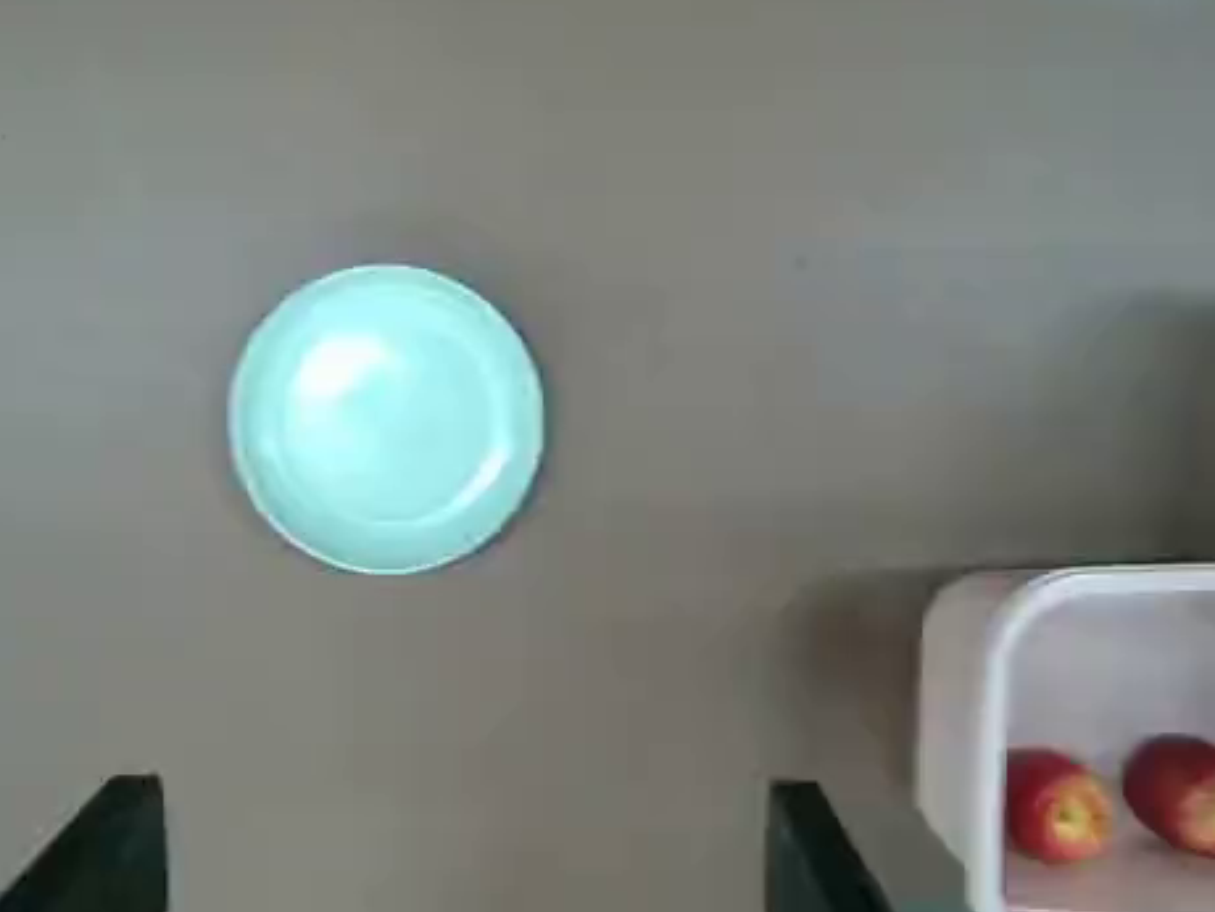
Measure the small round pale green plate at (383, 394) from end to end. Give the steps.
Physical size: about 20.1 cm
Edge pixels: (230, 420), (541, 420)
Size in the image = 541 - 230 = 311 px
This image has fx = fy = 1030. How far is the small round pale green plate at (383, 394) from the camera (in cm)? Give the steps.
Distance = focal length * physical size / size in the image = 1030 * 20.1 / 311 = 66.6 cm
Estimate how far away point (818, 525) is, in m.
0.702
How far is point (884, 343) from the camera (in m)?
0.699
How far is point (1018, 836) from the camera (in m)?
0.673
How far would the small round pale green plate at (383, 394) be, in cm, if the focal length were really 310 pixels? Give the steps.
Distance = focal length * physical size / size in the image = 310 * 20.1 / 311 = 20.0 cm
